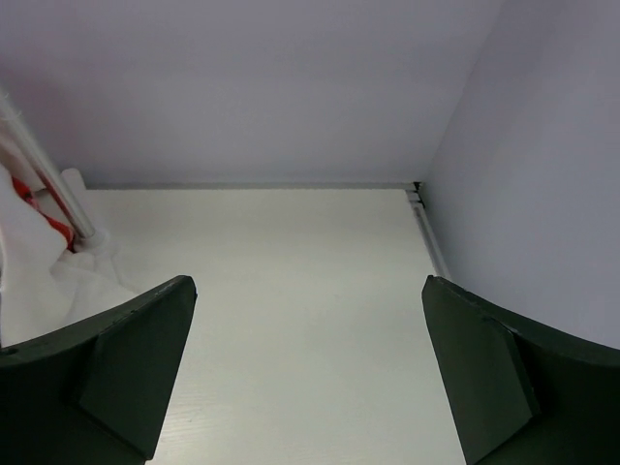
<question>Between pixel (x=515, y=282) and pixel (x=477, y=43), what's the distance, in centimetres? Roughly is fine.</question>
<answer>37 cm.</answer>
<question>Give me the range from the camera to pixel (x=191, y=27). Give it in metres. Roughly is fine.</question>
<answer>0.54 m.</answer>
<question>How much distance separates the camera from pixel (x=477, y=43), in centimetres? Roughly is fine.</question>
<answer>59 cm.</answer>
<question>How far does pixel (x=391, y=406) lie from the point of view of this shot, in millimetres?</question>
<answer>500 mm.</answer>
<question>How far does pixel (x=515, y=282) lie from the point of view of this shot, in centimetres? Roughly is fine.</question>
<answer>53 cm.</answer>
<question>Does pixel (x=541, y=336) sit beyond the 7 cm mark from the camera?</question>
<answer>Yes.</answer>
